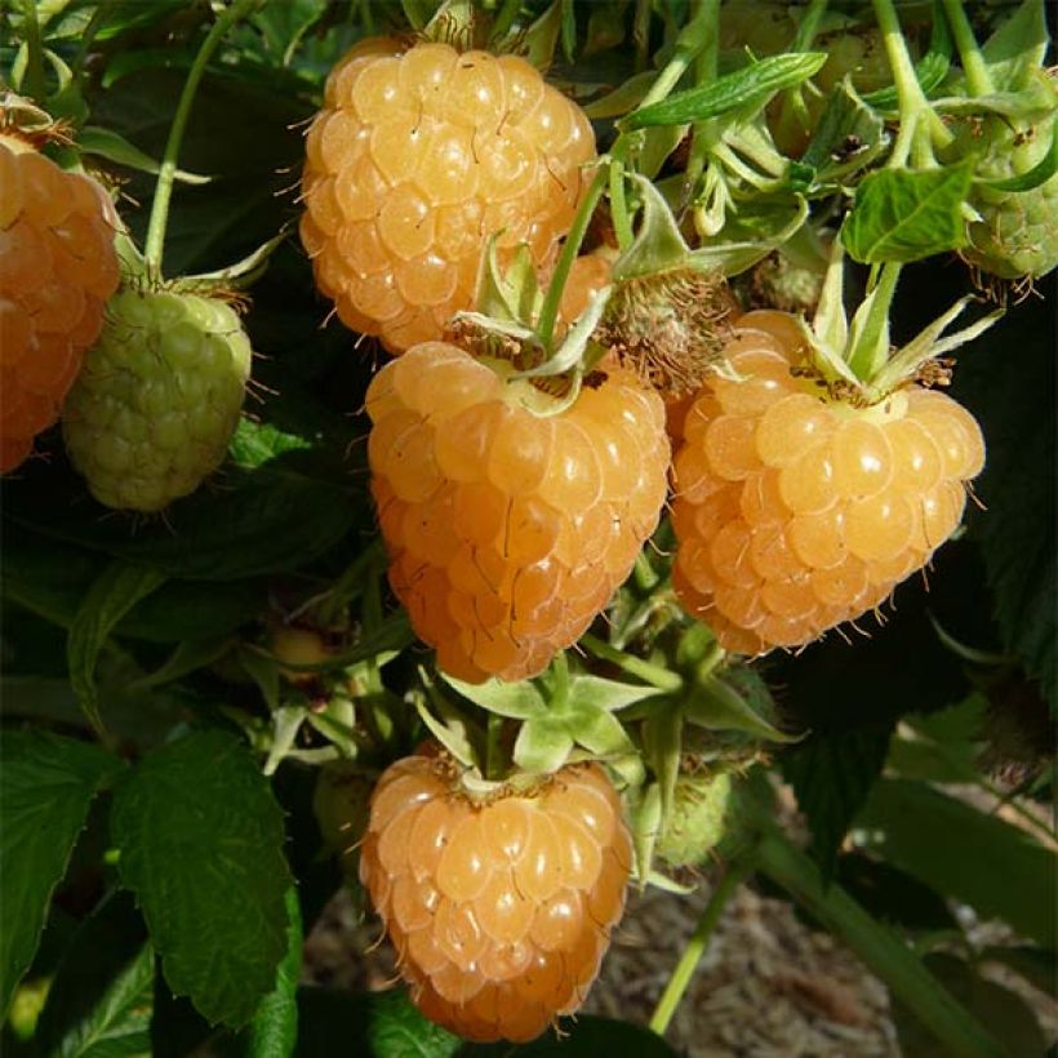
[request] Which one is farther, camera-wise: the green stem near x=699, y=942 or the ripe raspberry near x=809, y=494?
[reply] the green stem
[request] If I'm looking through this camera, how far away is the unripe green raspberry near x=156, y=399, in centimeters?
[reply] approximately 19.1 centimeters
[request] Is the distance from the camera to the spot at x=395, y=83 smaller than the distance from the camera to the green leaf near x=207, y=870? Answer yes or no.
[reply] yes
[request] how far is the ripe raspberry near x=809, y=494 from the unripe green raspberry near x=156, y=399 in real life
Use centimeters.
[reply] approximately 4.9 centimeters
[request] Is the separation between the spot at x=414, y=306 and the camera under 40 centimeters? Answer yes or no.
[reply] yes
